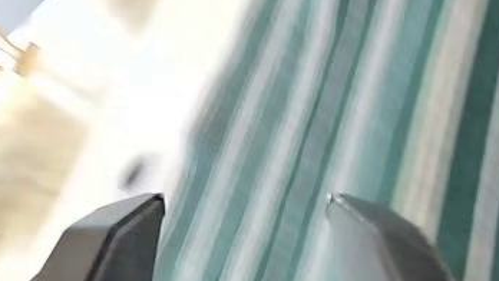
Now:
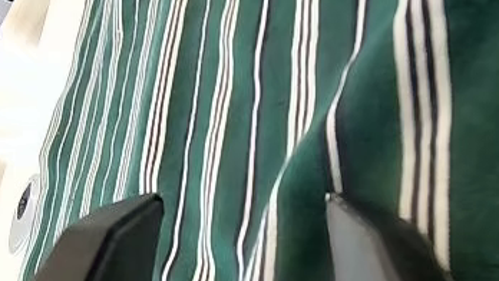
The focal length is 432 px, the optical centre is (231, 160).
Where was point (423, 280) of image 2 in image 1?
on the gripper
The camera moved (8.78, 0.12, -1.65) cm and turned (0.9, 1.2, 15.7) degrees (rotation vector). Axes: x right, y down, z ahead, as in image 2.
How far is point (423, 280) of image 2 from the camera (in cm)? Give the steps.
Same point in image 1: it moves with the camera, so can't triangulate
Depth by eye ≈ 6.5 cm
